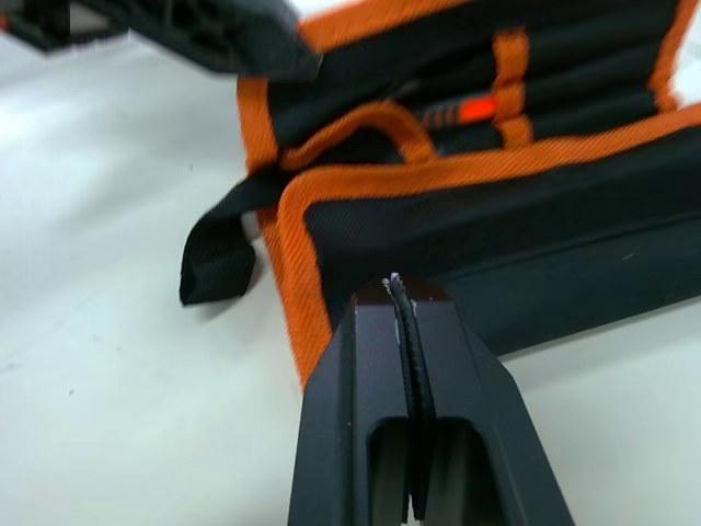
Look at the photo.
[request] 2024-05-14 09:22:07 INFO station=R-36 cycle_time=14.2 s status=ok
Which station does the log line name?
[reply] The log line names station R-36.
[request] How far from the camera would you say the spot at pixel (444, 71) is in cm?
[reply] 14.3 centimeters
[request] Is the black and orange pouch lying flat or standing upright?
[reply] Lying flat
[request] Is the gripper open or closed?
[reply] It looks open
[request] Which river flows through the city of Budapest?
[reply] The Danube flows through Budapest.
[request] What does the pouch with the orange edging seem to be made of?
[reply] Woven fabric
